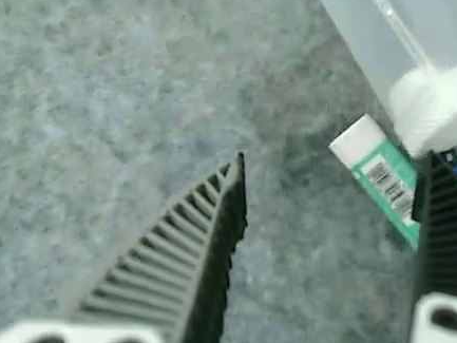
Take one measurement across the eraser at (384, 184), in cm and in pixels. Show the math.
True span: about 2.0 cm
Opposite edges: (370, 197), (411, 163)
Span in pixels = sqrt((411 - 370)^2 + (197 - 163)^2) = 53 px
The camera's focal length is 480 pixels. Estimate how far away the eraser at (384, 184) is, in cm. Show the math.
Distance from the camera = focal length * true span / span in pixels = 480 * 2.0 / 53 = 18.1 cm
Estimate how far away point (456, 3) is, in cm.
20.3
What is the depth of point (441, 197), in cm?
10.9
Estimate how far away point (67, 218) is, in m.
0.180
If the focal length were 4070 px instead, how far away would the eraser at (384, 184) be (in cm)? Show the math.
Distance from the camera = focal length * true span / span in pixels = 4070 * 2.0 / 53 = 153.6 cm
